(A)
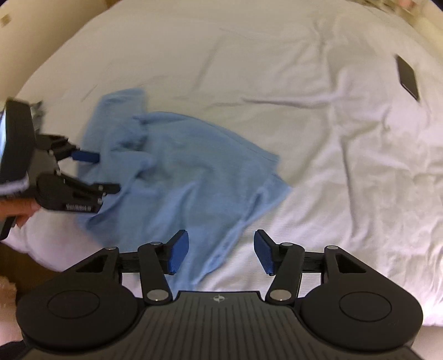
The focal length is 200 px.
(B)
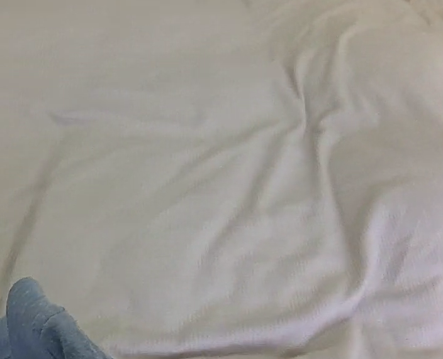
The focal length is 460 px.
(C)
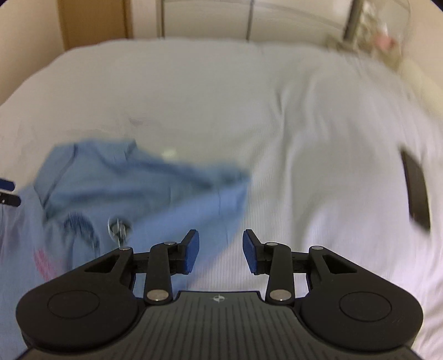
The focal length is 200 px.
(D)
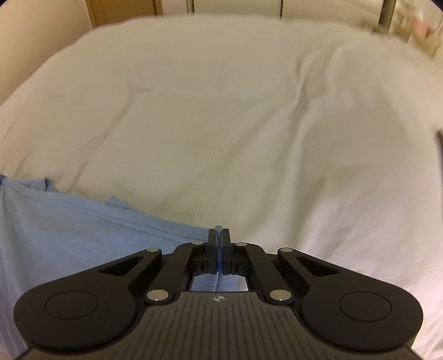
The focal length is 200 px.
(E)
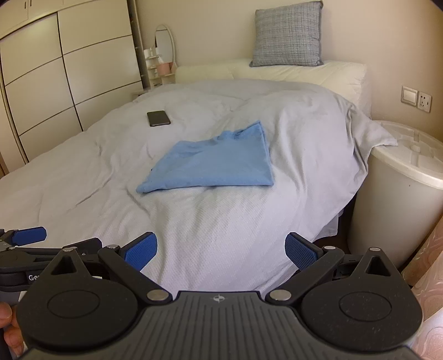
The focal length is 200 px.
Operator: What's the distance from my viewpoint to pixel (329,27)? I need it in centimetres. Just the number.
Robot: 66.7
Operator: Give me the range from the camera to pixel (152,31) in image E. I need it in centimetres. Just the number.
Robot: 165.2
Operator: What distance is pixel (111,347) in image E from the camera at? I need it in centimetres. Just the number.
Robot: 3.3
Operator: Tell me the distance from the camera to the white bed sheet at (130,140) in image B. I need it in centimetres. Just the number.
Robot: 51.1
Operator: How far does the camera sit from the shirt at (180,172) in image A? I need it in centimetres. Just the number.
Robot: 29.2
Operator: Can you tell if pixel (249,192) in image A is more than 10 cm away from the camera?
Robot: yes
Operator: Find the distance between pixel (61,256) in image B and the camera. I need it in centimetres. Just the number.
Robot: 37.3
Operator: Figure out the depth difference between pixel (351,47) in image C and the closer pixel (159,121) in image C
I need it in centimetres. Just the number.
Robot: 65.1
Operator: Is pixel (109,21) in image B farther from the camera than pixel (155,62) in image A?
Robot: yes
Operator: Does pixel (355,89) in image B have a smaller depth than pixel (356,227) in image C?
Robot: no
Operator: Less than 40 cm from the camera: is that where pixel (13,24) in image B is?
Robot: no
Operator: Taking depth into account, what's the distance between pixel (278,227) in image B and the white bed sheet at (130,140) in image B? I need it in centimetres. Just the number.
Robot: 20.0
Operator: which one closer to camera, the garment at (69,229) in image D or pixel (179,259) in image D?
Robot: pixel (179,259) in image D
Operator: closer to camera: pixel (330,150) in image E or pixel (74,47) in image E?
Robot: pixel (330,150) in image E
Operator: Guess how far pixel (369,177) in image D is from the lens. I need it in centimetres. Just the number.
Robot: 15.8
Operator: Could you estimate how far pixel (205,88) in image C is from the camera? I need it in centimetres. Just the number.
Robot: 44.6
